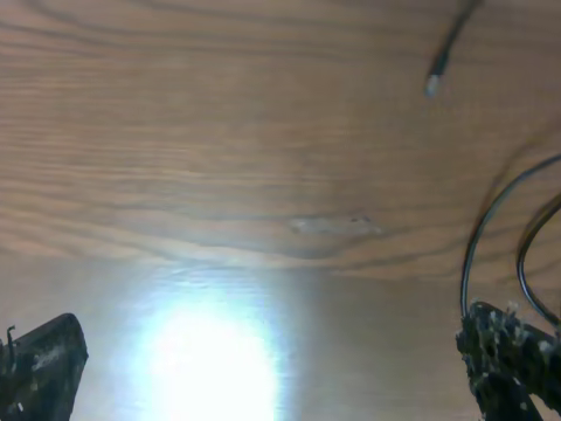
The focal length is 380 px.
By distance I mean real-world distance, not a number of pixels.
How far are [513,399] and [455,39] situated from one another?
0.328m

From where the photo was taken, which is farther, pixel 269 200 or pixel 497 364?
pixel 269 200

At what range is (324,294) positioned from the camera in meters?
0.355

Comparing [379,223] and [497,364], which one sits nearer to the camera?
[497,364]

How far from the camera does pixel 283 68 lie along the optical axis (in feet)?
1.101

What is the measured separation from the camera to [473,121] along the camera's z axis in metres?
0.334

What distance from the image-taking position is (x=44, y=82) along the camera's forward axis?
345 mm

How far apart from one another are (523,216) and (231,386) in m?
0.309

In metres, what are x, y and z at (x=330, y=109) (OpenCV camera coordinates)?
(0.043, -0.089, 0.338)

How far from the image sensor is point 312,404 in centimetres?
36.6

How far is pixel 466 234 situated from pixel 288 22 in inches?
9.62

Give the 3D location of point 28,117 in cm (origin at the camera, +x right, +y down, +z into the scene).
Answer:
(-24.2, -8.9, 34.9)

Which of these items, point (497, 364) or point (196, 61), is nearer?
point (497, 364)

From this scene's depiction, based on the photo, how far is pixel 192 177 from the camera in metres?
0.349

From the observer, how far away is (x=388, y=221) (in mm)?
346

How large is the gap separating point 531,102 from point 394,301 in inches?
8.15

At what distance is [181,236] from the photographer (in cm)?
35.5

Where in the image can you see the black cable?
(479,222)
